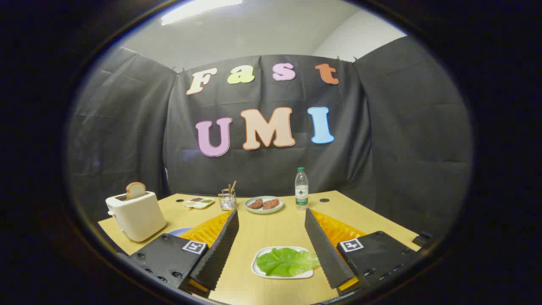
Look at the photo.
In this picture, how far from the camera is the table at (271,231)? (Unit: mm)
471 mm, roughly.

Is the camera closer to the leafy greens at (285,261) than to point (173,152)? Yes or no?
Yes

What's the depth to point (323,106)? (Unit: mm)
Somewhere near 1014 mm.

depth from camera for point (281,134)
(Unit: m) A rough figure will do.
1.02 m from the camera.

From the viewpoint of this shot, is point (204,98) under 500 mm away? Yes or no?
No

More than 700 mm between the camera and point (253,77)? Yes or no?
Yes

